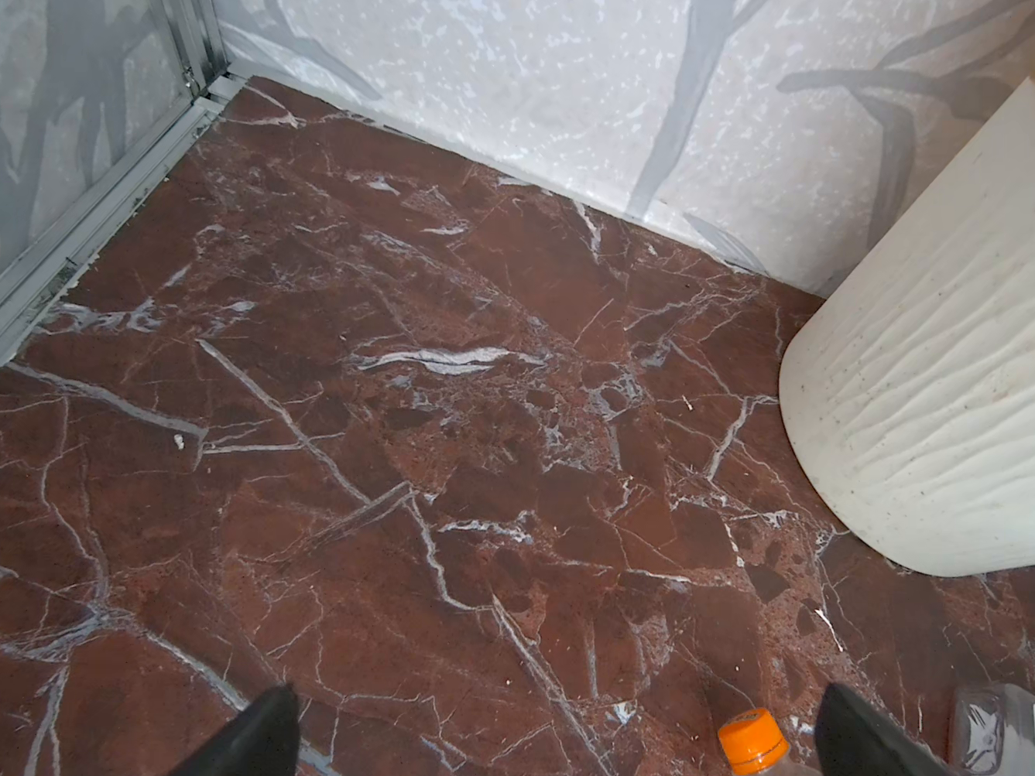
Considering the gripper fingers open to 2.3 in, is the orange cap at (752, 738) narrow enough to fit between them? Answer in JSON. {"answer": true}
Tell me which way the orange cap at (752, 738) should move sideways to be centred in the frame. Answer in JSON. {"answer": "left"}
